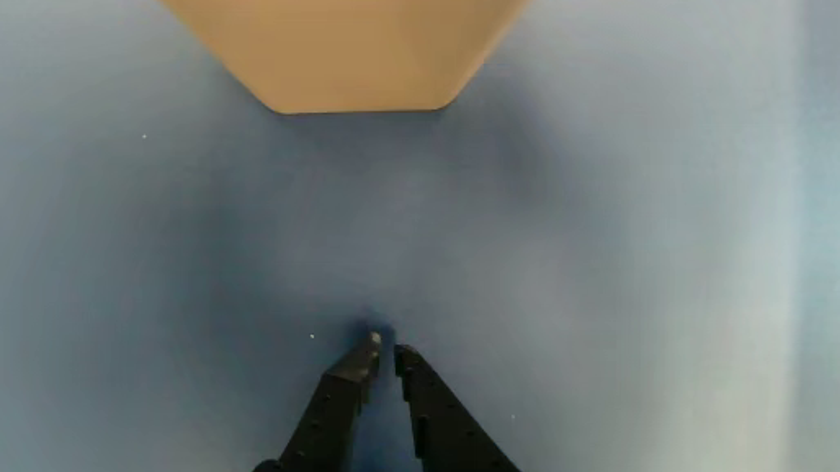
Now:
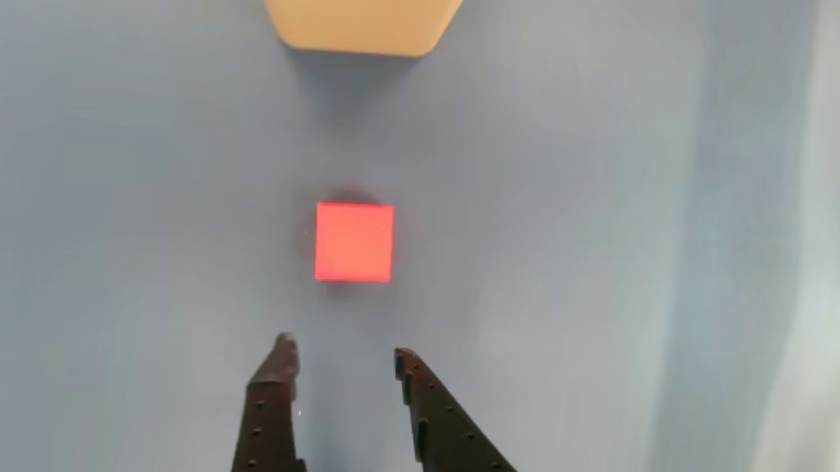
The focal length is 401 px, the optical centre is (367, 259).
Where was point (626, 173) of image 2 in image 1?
out of view
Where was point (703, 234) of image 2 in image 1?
[817, 49]
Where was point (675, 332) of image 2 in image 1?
[802, 187]
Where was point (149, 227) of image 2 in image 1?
[81, 146]
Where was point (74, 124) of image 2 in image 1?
out of view
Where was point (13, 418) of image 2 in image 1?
out of view
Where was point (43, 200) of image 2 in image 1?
out of view
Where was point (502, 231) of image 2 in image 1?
[543, 81]
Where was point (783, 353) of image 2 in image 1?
out of view
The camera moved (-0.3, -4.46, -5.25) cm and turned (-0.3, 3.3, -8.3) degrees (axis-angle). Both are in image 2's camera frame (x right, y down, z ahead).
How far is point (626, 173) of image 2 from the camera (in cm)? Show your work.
Same point in image 1: out of view, so can't triangulate
Depth by eye ≈ 21.3 cm
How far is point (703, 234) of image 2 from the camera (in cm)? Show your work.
Same point in image 1: (817, 49)
Lens distortion: too large to triangulate
Depth by eye ≈ 21.7 cm
